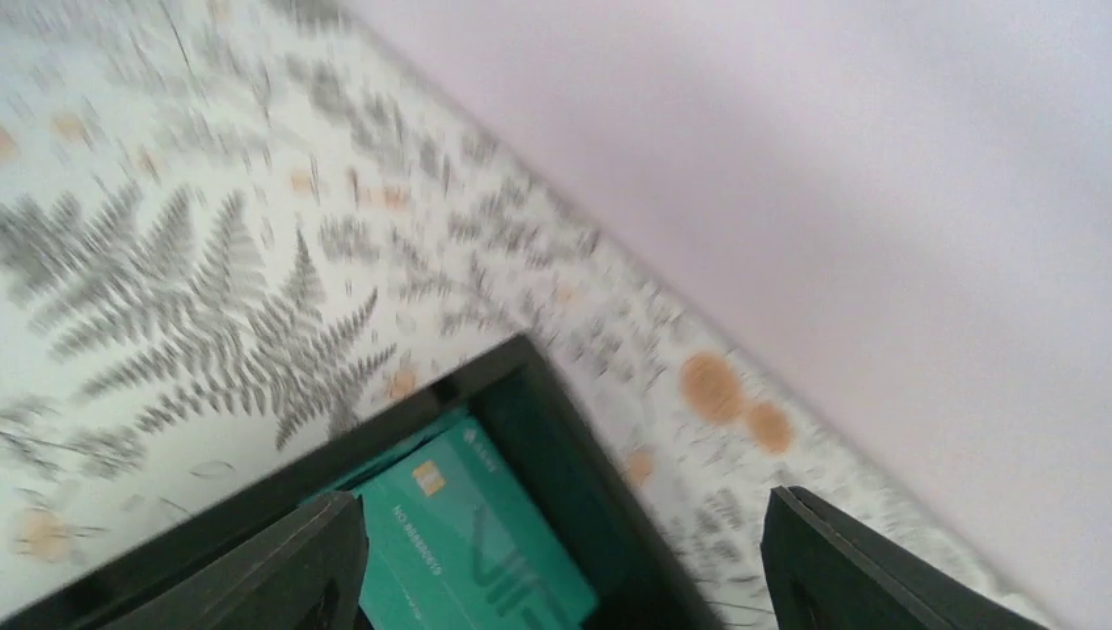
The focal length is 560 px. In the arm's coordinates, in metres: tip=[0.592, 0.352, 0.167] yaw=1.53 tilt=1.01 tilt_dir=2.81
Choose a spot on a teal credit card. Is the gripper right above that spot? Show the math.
Teal credit card: at (472, 551)
Where the gripper would land: (430, 574)
Offset right in the image: about 0.014 m
Offset up in the image: about 0.008 m
Image right, in the arm's axes = (cos(yaw), sin(yaw)) = (cos(1.53), sin(1.53)) = (0.041, 0.999)
Image up, in the arm's axes = (-sin(yaw), cos(yaw)) = (-0.999, 0.041)
Move = offset right * image right + offset up * image up = 0.014 * (0.041, 0.999) + 0.008 * (-0.999, 0.041) = (-0.007, 0.014) m
Goal = tip + move = (0.592, 0.352) + (-0.007, 0.014) = (0.585, 0.366) m
Distance to move = sqrt((-0.007)^2 + 0.014^2) = 0.016 m
Lined up (within 0.02 m)? 0.016 < 0.02, so yes
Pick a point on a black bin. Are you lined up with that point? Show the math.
Black bin: at (578, 460)
Where the gripper would land: (430, 574)
Offset right in the image: about 0.033 m
Offset up in the image: about 0.031 m
Image right, in the arm's axes = (cos(yaw), sin(yaw)) = (cos(1.53), sin(1.53)) = (0.041, 0.999)
Image up, in the arm's axes = (-sin(yaw), cos(yaw)) = (-0.999, 0.041)
Move = offset right * image right + offset up * image up = 0.033 * (0.041, 0.999) + 0.031 * (-0.999, 0.041) = (-0.030, 0.034) m
Goal = tip + move = (0.592, 0.352) + (-0.030, 0.034) = (0.562, 0.386) m
Distance to move = sqrt((-0.030)^2 + 0.034^2) = 0.045 m
Lined up (within 0.02 m)? 0.045 >= 0.02, so no
